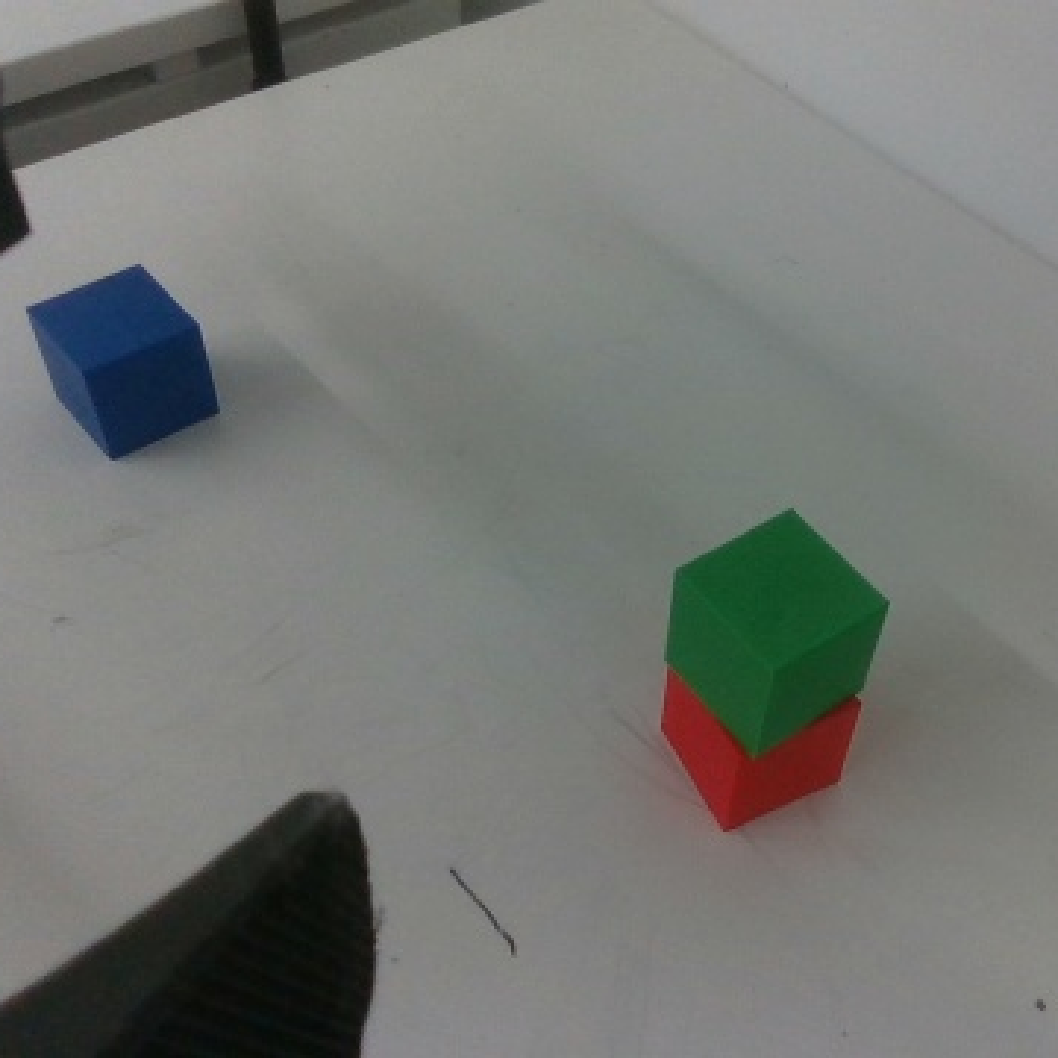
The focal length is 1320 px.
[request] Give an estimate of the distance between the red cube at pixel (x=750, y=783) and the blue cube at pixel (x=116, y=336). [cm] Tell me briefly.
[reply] Best guess: 31.5 centimeters.
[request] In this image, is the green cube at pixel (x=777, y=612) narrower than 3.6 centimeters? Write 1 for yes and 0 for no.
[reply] 0
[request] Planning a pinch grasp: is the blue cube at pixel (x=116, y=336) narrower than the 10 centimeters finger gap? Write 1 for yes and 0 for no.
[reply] 1
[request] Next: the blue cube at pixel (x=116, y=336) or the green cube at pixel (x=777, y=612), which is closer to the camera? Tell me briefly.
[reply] It's the green cube.
